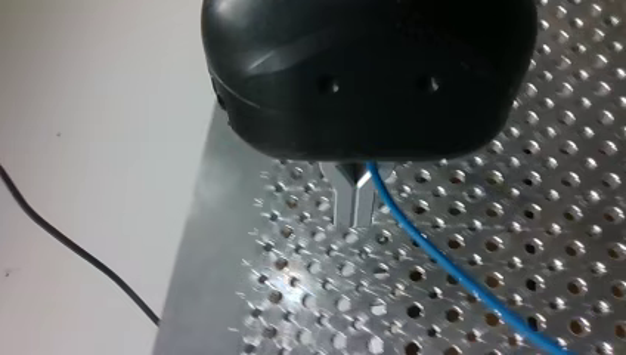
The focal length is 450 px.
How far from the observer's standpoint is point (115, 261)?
0.987 ft

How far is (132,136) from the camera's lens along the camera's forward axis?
1.113 ft

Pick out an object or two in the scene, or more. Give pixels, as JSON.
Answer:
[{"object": "blue cable", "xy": [443, 259]}]

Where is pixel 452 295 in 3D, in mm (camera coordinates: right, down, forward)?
(72, 55, 241)

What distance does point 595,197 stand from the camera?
0.244 m

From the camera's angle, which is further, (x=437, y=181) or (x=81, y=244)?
(x=81, y=244)

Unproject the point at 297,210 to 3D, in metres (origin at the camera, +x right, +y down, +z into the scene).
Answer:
(-0.013, 0.012, 0.281)

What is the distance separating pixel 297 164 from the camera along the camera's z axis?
29.3cm

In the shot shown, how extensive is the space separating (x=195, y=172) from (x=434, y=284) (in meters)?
0.176

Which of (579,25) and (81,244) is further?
(81,244)

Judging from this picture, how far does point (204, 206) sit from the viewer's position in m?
0.298

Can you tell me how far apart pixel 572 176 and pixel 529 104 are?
51 mm

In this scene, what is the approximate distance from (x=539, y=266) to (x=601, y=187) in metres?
0.056

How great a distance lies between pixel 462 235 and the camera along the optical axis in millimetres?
251

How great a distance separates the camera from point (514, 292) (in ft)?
0.769

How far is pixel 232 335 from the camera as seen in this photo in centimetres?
26.1

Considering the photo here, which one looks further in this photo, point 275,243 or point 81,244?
point 81,244

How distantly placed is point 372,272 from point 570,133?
0.139 metres
